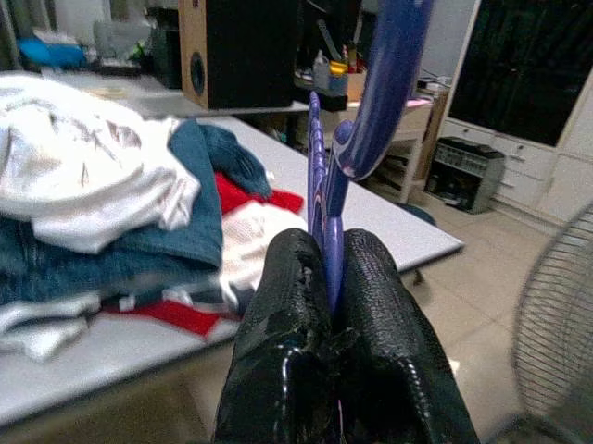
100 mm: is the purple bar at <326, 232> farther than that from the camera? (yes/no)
No.

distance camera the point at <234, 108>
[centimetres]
Along the camera's viewing axis, the point at <234, 108> is 103.8 cm out.

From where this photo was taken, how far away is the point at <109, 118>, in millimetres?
From where the picture was taken, the point at <109, 118> is about 368 mm away.

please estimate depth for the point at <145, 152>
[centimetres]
Relative to the camera, the point at <145, 152> sits at a depth of 33.9 cm.

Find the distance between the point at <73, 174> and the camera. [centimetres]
The point at <73, 174> has a depth from the camera of 31.0 cm.

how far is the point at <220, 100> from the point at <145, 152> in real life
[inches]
The actual distance between the point at <145, 152> and the point at <220, 100> is close to 28.3 in.

